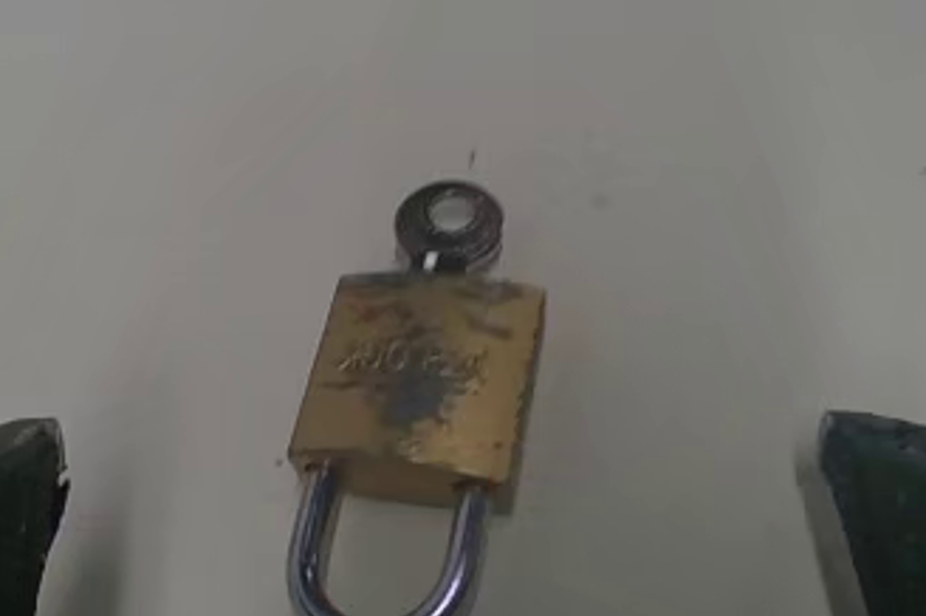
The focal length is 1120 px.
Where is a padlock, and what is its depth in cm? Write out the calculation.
Position in the image: (413, 413)
Edges: (306, 393), (520, 446)
Span in the image = sqrt((520 - 306)**2 + (446 - 393)**2) = 220 px
True span ~ 2.2 cm
Distance from the camera = focal length * true span / span in the image = 1120 * 2.2 / 220 = 11.2 cm
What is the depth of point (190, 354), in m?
0.134
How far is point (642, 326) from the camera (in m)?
0.122
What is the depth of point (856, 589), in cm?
10.4
